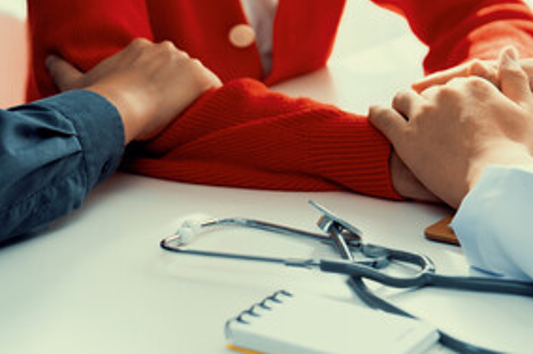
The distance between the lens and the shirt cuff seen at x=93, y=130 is 1.6 meters.
